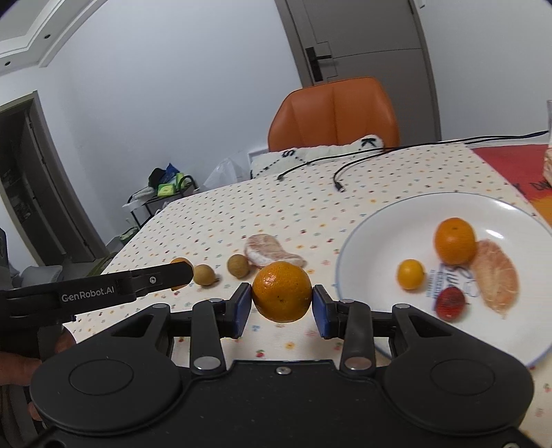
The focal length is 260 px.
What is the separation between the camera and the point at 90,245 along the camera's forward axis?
229.8cm

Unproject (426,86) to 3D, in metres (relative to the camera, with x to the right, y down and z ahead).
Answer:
(0.938, -0.929, 1.321)

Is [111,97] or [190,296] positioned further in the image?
[111,97]

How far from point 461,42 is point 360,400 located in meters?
1.452

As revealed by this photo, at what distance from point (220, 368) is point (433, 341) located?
0.058 meters

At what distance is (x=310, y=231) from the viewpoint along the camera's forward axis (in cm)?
32.5

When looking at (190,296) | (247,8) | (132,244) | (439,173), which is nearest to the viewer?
(190,296)

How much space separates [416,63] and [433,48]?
0.180 metres

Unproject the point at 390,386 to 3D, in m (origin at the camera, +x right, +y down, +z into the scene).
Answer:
(0.024, 0.035, 0.046)

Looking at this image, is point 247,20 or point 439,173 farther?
point 247,20

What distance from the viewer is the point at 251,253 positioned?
284 mm

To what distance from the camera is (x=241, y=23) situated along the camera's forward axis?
1.273 metres

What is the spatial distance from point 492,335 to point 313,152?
29.77 inches

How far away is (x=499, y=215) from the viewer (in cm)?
18.9

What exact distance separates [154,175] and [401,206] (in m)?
2.004

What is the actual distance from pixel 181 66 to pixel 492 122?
1.913 meters

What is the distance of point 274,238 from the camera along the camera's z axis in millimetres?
322

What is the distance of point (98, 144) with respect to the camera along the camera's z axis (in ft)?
6.108

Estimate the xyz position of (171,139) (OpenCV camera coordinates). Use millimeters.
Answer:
(-877, -684, 1790)

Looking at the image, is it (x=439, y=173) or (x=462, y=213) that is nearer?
(x=462, y=213)

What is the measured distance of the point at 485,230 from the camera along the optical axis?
0.652 feet

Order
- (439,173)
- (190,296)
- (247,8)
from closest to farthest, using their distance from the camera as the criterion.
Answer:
(190,296)
(439,173)
(247,8)

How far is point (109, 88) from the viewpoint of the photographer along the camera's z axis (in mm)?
1561
